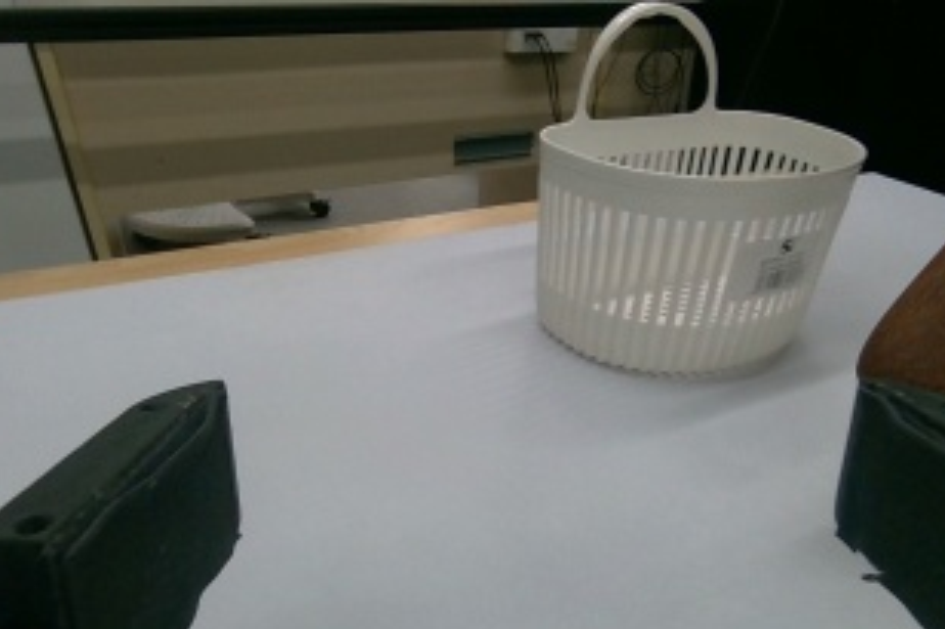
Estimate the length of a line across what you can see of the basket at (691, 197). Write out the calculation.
Real span ≈ 15.3 cm
Opposite edges: (547, 129), (815, 290)
Span in pixels = √((815 − 547)² + (290 − 129)²) = 313 px
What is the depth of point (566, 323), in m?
0.34
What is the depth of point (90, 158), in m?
1.25
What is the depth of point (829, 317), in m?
0.38
